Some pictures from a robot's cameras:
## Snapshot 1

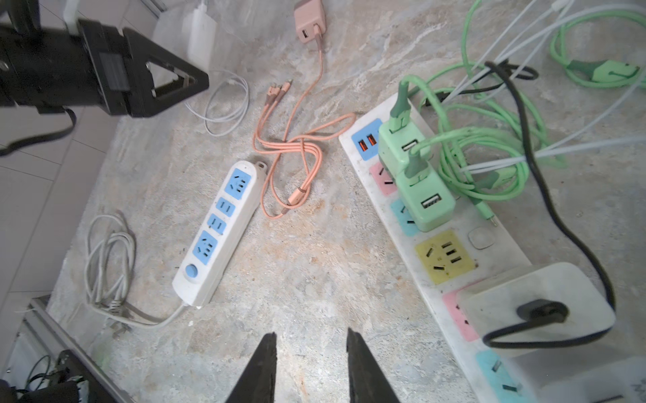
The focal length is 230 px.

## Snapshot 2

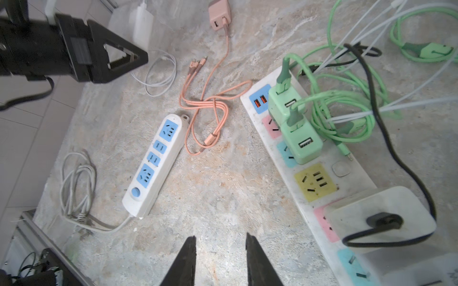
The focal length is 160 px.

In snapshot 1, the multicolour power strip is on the right.
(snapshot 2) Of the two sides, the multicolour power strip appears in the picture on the right.
